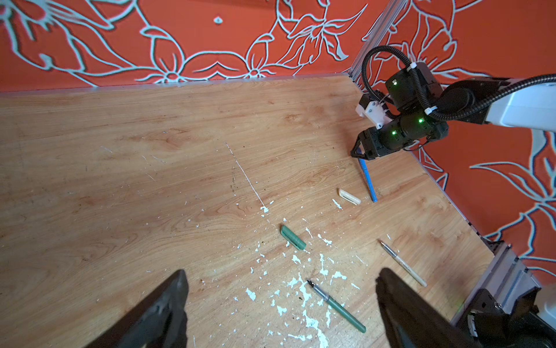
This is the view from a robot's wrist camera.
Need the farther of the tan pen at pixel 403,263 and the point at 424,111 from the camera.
the tan pen at pixel 403,263

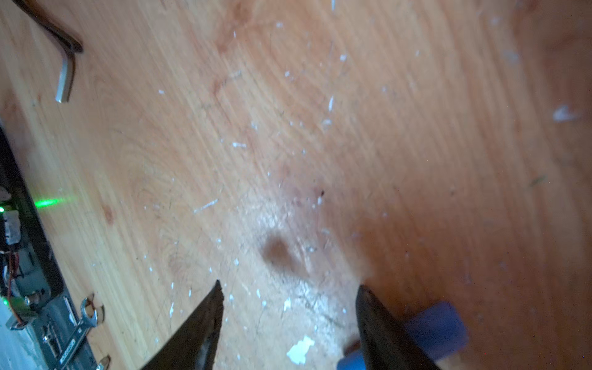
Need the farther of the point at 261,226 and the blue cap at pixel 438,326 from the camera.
the point at 261,226

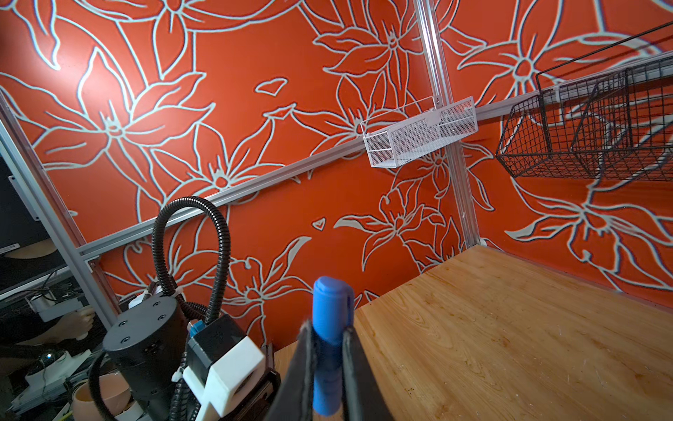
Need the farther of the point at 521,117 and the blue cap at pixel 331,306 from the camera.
the point at 521,117

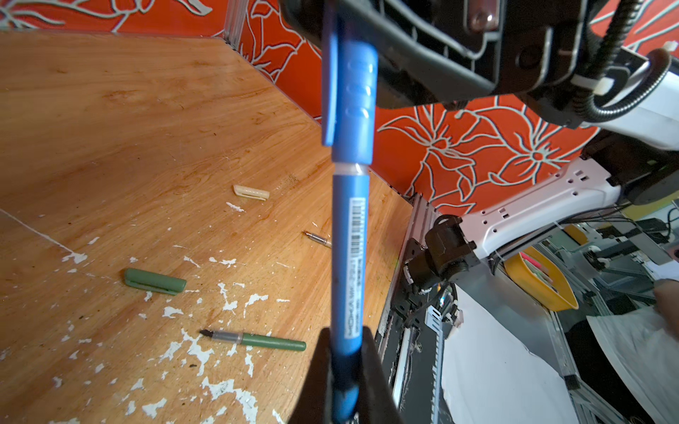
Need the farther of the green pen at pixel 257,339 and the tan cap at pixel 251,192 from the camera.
the tan cap

